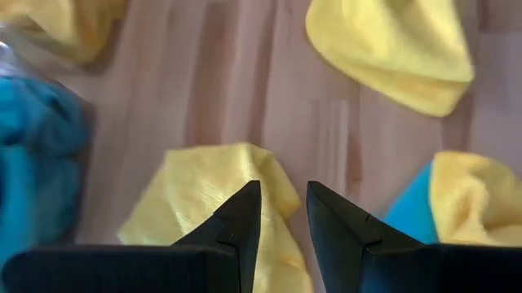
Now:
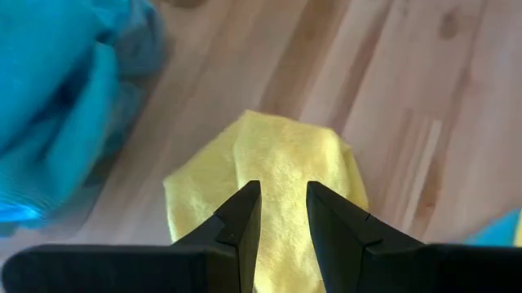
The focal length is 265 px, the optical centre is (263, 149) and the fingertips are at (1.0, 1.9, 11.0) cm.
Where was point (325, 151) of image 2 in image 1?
[241, 167]
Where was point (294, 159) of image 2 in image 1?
[217, 182]
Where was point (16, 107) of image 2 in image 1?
out of view
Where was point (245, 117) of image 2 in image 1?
[168, 159]
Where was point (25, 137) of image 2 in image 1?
out of view
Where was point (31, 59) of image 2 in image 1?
out of view
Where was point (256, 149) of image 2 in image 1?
[183, 183]
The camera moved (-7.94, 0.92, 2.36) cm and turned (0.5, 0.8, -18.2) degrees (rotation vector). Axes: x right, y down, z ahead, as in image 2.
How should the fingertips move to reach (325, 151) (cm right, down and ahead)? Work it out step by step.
Match in image 1: (241, 167)
Lens distortion: small
Corrected for the turn = (241, 167) rotated by (-0.5, -0.8, 18.2) degrees = (232, 161)
Shift in x = 232 - 325 = -93 px
Pixels from centre = 232 - 263 = -31 px
Depth = (focal length * move right - pixels from centre * move ahead) / shift = (265 * (-7.94) - (-31) * 2.36) / (-93) = (-2104.1 - (-73.16)) / (-93) = -2030.94 / (-93) = 21.8 cm
Right of the camera = (x - centre x) * depth / focal length = (325 - 263) * 21.8 / 265 = 5.1 cm
Down from the camera = (y - centre y) * depth / focal length = (151 - 149) * 21.8 / 265 = 0.2 cm
Offset = (right, down, depth) - fingertips = (5.1, 0.2, 21.8) - (1.0, 1.9, 11.0) = (4.1, -1.7, 10.8) cm
Would closing now pinch that exact spot? no
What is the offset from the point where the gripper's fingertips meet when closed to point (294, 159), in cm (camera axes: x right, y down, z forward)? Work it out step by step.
Match in image 1: (217, 182)
Lens distortion: small
Corrected for the turn = (217, 182) rotated by (-0.5, -0.8, 18.2) degrees = (205, 168)
Shift in x = 205 - 294 = -89 px
Pixels from centre = 205 - 263 = -58 px
Depth = (focal length * move right - pixels from centre * move ahead) / shift = (265 * (-7.94) - (-58) * 2.36) / (-89) = (-2104.1 - (-136.88)) / (-89) = -1967.22 / (-89) = 22.1 cm
Right of the camera = (x - centre x) * depth / focal length = (294 - 263) * 22.1 / 265 = 2.6 cm
Down from the camera = (y - centre y) * depth / focal length = (159 - 149) * 22.1 / 265 = 0.8 cm
Offset = (right, down, depth) - fingertips = (2.6, 0.8, 22.1) - (1.0, 1.9, 11.0) = (1.6, -1.1, 11.1) cm
Would closing now pinch that exact spot? no
